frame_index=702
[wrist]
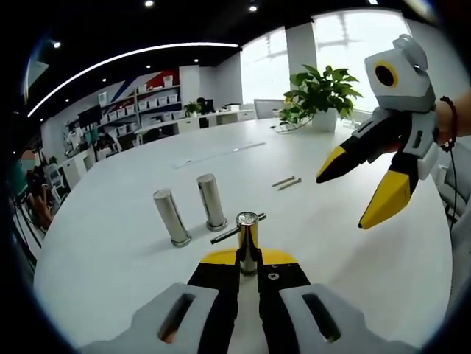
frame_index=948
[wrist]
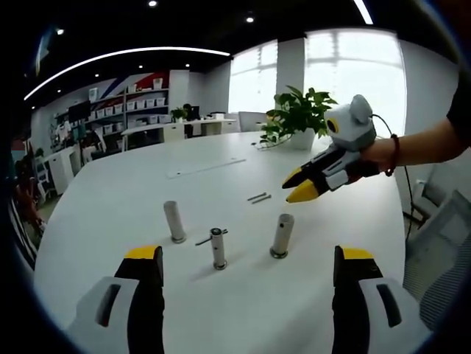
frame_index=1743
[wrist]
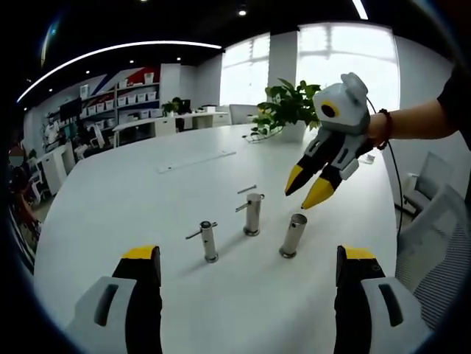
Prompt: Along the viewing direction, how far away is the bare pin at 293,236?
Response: 174 mm or so.

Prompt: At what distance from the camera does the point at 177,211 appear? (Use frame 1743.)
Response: Looks like 267 mm.

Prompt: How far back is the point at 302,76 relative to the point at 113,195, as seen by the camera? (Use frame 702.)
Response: Approximately 362 mm.

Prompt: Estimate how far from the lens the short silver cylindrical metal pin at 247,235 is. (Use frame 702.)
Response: About 95 mm.

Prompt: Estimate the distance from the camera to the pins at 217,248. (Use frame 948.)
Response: 158 mm from the camera.

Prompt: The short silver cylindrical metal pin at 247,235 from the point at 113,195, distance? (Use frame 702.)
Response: About 344 mm.

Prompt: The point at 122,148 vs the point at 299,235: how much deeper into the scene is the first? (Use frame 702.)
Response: My estimate is 3598 mm.

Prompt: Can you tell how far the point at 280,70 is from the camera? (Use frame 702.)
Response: It's about 2747 mm away.

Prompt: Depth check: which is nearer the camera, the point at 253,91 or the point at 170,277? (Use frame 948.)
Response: That's the point at 170,277.

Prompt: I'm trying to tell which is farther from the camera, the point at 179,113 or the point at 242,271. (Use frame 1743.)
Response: The point at 179,113 is further.

